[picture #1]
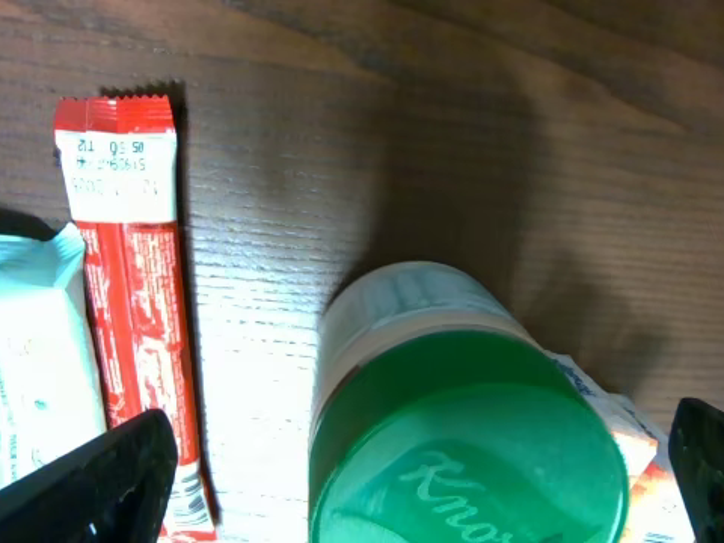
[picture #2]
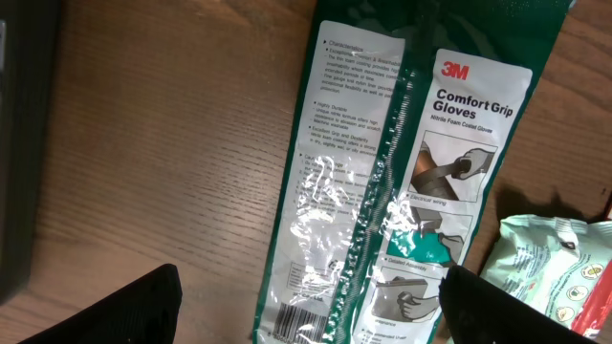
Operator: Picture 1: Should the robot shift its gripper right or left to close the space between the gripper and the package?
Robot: Left.
